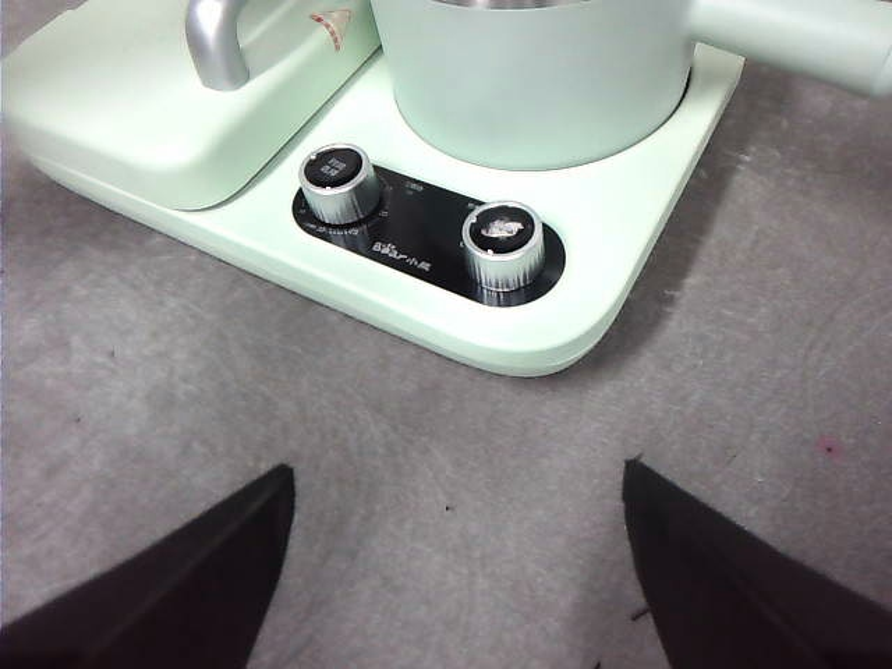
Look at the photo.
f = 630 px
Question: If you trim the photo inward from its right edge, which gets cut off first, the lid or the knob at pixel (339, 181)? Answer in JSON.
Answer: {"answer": "the knob"}

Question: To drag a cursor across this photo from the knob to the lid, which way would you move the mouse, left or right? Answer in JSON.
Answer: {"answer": "left"}

